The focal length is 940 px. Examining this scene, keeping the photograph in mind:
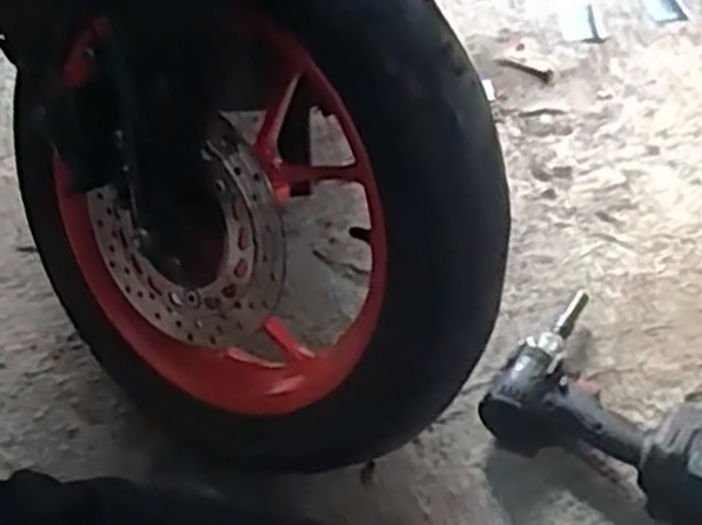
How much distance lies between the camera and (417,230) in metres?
0.723

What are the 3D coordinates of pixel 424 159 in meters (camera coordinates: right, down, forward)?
(0.051, -0.073, 0.686)

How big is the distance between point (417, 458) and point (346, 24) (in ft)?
1.539

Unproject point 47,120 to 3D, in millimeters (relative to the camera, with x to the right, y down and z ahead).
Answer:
(-263, -124, 807)

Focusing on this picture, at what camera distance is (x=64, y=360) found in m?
1.019

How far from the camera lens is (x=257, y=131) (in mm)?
744

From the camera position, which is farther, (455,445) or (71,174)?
(455,445)

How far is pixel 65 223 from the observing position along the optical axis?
0.853m

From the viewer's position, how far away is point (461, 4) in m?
1.606

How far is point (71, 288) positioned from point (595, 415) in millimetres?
537

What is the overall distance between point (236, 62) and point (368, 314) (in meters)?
0.230

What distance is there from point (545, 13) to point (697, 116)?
31.4cm

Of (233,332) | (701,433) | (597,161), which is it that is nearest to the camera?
(233,332)

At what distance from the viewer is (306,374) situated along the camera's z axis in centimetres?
82.4

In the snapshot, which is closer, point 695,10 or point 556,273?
point 556,273

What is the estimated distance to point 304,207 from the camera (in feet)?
4.002

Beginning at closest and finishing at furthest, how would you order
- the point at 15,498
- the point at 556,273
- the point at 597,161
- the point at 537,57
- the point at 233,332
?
the point at 15,498, the point at 233,332, the point at 556,273, the point at 597,161, the point at 537,57

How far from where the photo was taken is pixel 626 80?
1447 mm

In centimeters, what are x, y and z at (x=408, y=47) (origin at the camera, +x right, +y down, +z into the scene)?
(4.0, -15.2, 68.7)

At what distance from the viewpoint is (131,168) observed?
77.2 cm

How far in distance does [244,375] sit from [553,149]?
24.81 inches

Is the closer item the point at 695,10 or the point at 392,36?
the point at 392,36

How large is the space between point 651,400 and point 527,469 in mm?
164
